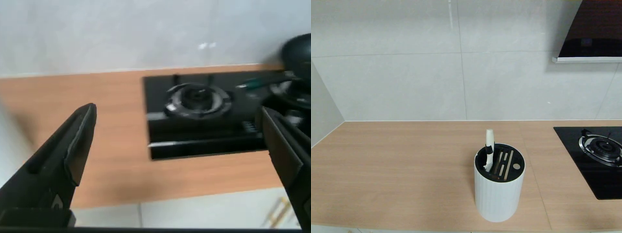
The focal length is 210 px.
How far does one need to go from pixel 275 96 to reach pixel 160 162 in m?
0.439

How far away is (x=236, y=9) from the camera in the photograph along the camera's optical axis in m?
0.749

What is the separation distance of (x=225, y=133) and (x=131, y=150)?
24.2 centimetres

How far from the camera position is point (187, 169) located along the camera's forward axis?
45.5 cm

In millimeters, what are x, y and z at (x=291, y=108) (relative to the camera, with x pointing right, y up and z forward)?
(398, 24, 606)

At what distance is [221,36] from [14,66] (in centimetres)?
79.0

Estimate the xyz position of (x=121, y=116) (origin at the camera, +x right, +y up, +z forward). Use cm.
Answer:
(-9.2, -0.1, 58.6)

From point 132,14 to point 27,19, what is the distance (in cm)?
34.1

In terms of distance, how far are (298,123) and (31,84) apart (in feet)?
2.704

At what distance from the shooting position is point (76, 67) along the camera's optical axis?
2.716ft

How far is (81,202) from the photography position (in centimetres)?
40.6

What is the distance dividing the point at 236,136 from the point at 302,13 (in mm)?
604

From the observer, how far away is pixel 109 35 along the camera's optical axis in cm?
76.3

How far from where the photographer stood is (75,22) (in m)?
0.723

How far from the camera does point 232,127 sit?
1.818 ft

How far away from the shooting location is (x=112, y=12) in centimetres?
71.5

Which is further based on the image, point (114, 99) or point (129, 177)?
point (114, 99)

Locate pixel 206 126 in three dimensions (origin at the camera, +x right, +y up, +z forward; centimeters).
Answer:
(13.4, -2.6, 55.4)

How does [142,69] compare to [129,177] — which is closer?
[129,177]

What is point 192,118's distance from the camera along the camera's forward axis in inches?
22.51
